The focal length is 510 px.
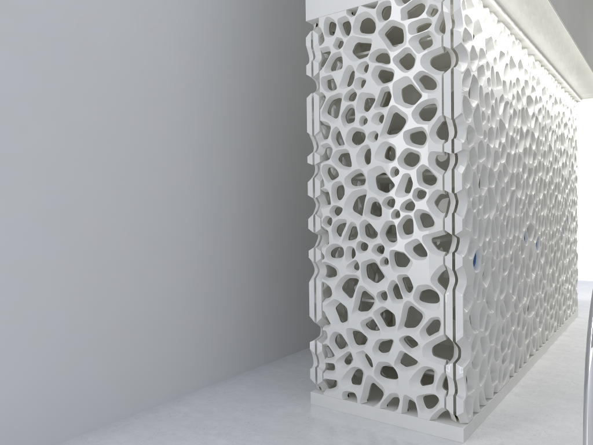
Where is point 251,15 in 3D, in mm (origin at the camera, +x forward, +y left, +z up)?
(5141, 449, 2067)

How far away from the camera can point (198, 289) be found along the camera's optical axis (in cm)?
457

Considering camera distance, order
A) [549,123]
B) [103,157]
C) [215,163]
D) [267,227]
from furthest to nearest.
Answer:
[549,123]
[267,227]
[215,163]
[103,157]

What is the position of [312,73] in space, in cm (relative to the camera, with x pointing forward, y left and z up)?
(419, -13, 122)

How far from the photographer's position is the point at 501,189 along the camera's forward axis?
13.8 ft

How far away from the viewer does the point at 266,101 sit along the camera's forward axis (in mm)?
5324

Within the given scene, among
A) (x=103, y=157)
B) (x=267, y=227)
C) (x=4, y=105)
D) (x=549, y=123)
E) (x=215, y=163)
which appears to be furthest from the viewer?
(x=549, y=123)

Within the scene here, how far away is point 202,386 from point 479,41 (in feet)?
12.0

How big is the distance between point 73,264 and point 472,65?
3.17 metres

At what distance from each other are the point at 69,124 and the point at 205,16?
69.0 inches

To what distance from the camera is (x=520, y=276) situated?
483cm

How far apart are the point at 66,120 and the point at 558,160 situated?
5.50 m

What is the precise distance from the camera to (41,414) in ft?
11.3

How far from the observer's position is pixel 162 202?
425cm

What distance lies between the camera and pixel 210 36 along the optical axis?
15.4 feet

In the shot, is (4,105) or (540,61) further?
(540,61)

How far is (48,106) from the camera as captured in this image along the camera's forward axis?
3476 mm

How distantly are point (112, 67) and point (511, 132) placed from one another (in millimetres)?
3348

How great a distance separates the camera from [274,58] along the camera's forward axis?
543cm

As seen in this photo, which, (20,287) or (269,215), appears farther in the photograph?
(269,215)

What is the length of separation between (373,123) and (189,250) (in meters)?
1.92

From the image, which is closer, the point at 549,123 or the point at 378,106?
the point at 378,106

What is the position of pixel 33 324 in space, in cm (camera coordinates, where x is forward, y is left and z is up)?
(340, 174, -68)
